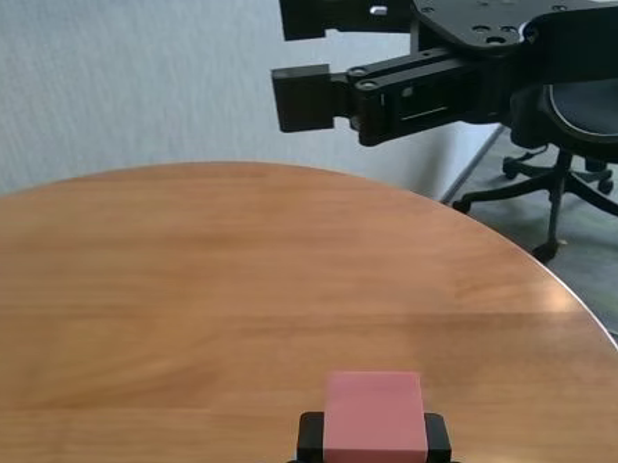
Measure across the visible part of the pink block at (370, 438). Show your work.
Actual size ≈ 2.9 cm
Edge pixels: (323, 438), (426, 438)
Size in the image = 426 - 323 = 103 px
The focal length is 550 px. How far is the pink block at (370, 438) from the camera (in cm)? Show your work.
Depth = focal length * actual size / size in the image = 550 * 2.9 / 103 = 15.5 cm
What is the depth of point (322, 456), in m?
0.155
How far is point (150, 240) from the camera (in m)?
0.430
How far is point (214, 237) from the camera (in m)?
0.430
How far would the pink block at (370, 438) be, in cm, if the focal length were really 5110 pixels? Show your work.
Depth = focal length * actual size / size in the image = 5110 * 2.9 / 103 = 143.9 cm
